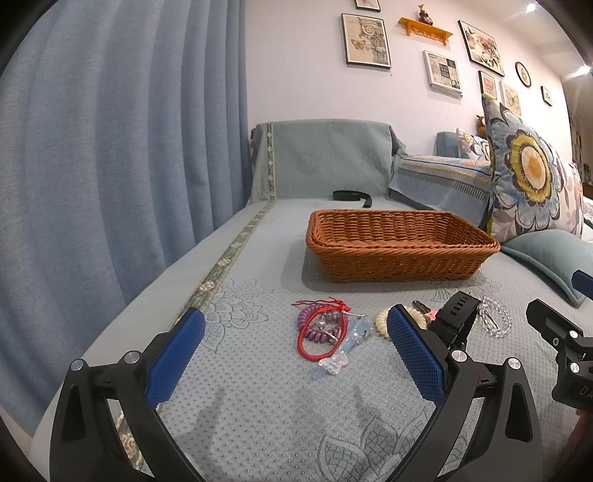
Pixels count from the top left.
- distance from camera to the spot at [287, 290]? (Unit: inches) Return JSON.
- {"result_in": 11.8}
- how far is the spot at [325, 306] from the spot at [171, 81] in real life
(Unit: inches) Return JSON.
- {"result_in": 27.3}
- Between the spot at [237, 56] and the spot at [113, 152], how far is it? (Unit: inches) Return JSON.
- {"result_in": 43.5}
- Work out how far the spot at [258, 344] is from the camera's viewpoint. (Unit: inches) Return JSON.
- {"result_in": 8.1}
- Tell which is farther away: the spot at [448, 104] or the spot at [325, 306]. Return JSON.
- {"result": "spot at [448, 104]"}
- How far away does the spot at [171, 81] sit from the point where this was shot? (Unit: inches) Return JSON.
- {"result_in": 17.7}
